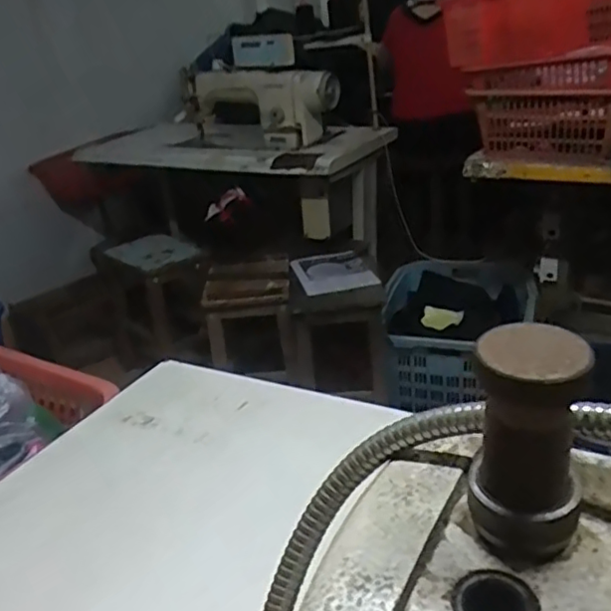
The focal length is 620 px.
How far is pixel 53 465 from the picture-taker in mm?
511

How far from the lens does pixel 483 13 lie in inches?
52.18

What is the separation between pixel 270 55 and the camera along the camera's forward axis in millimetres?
1662

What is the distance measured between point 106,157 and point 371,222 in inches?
35.47

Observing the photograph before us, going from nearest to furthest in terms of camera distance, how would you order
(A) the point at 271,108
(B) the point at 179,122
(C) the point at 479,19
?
(C) the point at 479,19 < (A) the point at 271,108 < (B) the point at 179,122

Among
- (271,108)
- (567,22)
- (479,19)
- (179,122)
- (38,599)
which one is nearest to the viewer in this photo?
(38,599)

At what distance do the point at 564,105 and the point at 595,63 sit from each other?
0.099 m

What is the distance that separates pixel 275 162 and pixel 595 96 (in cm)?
78.0

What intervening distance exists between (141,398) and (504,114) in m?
1.086

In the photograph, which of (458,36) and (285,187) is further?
(285,187)

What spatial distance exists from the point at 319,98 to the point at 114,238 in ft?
4.395

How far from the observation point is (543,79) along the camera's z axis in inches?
50.44

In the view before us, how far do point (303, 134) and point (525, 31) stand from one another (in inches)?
25.03

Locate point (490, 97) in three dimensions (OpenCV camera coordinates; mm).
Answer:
(399, -451, 1345)

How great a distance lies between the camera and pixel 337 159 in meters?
1.605

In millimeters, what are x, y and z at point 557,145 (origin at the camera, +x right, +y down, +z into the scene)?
(550, -348, 1354)

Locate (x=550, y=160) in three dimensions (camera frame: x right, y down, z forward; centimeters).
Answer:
(54.2, -32.0, 137.4)

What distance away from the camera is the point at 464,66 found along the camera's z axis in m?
1.359

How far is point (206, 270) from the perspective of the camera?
1.855 metres

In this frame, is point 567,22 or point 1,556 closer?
point 1,556

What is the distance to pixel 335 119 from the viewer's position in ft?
6.264

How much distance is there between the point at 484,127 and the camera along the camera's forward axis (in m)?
1.372
